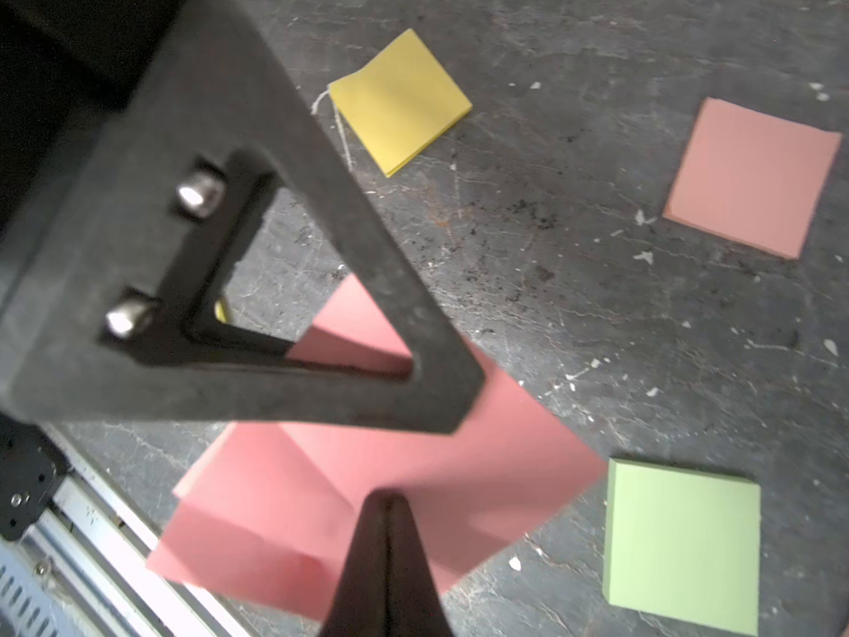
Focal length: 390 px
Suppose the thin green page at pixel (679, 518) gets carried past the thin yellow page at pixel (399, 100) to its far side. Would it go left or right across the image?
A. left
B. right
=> A.
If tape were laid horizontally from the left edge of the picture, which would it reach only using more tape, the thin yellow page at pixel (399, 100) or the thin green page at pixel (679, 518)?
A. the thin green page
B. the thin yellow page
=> A.
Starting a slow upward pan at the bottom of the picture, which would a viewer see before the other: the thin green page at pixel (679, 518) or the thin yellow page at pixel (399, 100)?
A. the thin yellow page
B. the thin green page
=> B.
